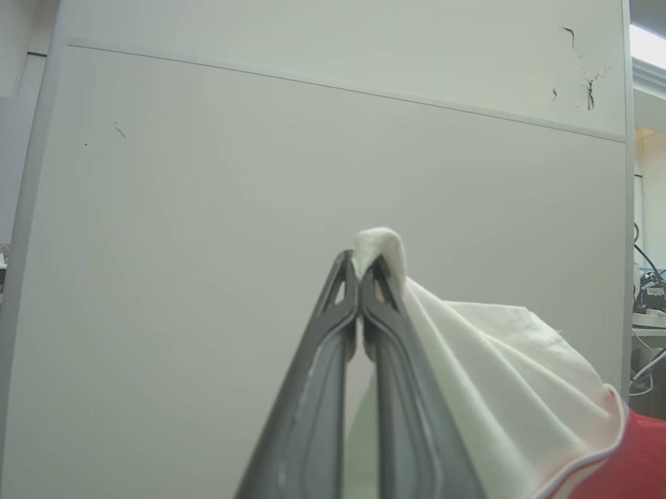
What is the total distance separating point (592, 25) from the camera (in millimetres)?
657

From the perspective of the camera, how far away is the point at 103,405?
51.6 centimetres

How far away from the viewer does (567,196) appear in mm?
633

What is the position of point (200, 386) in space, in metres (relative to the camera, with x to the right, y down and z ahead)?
(-0.203, 0.211, 0.532)

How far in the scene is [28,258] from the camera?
0.511 m

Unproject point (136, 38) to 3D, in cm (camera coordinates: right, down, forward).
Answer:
(-31.1, -33.4, 52.3)

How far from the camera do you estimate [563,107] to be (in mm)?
638

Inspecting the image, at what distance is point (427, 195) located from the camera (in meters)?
0.585

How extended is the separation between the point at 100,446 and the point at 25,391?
0.142 meters

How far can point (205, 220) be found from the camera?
53.5 cm

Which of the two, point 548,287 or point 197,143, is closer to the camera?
point 197,143

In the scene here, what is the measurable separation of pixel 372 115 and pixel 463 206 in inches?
8.94

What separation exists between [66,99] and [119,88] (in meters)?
0.085

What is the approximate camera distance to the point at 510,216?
0.612 m

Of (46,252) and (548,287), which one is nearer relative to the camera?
(46,252)

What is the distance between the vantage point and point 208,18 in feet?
1.765

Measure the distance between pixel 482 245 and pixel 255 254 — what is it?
40.0 cm

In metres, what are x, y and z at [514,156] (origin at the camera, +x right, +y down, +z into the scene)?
(0.339, -0.174, 0.609)

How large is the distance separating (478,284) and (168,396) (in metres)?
0.544

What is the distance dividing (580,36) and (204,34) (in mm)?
742

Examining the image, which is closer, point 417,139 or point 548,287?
point 417,139
